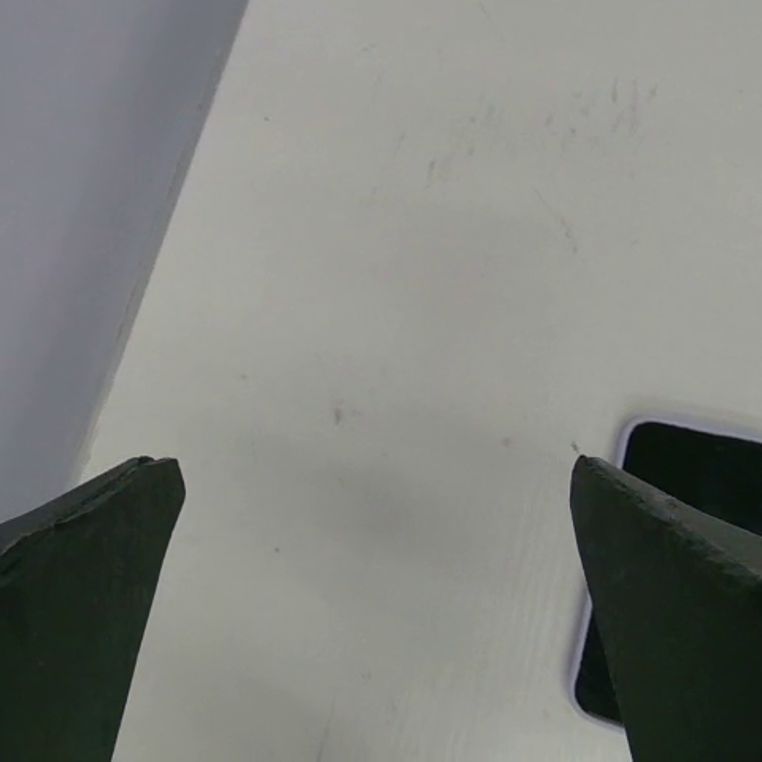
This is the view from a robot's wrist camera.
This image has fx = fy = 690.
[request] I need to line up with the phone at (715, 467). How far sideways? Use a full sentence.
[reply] Centering the tool tip on the phone at (715, 467) calls for a sideways translation of 0.163 metres right.
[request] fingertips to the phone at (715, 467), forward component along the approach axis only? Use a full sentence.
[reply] The forward offset of the phone at (715, 467) from the gripper's fingertips along the gripper's axis is 0.101 metres.
